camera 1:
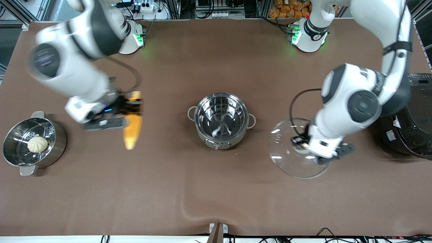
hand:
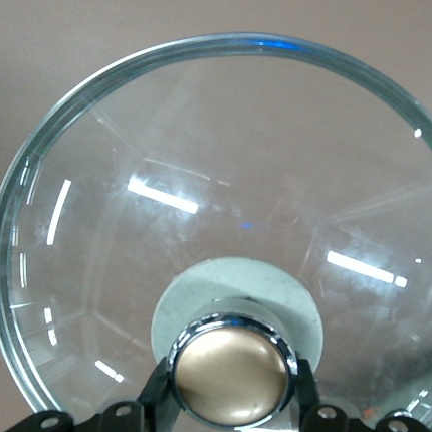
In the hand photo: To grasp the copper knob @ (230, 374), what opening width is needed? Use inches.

1.7 inches

